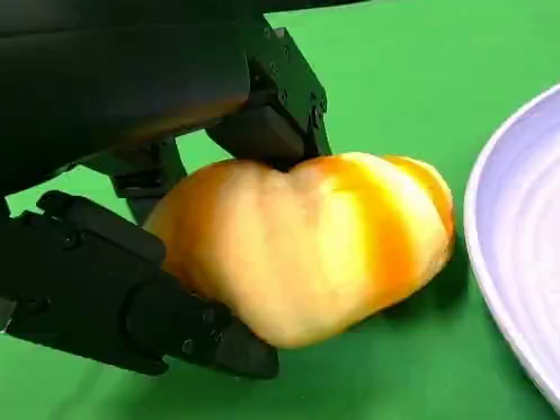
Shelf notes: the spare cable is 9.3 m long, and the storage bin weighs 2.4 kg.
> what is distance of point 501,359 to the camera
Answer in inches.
4.8
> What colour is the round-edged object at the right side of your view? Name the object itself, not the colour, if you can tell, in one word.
Plate
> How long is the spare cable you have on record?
9.3 m
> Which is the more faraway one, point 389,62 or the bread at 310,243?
point 389,62
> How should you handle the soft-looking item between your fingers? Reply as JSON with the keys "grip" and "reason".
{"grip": "gentle", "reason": "it looks soft and could be squashed by a hard squeeze"}
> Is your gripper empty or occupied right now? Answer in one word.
Occupied
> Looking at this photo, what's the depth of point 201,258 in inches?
4.3
